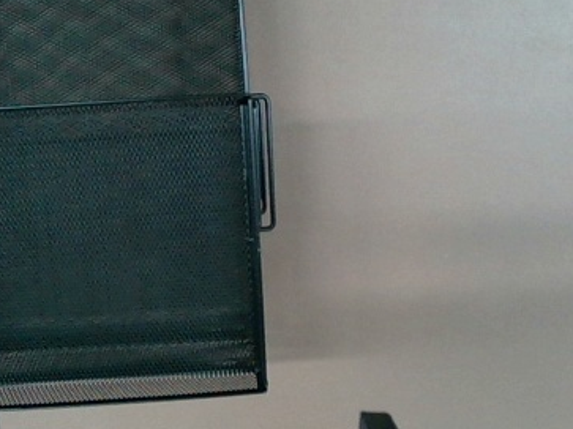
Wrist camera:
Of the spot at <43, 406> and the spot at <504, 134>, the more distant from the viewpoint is the spot at <504, 134>.
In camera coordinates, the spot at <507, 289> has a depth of 57.9 centimeters.
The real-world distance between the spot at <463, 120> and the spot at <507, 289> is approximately 16.0 centimeters.
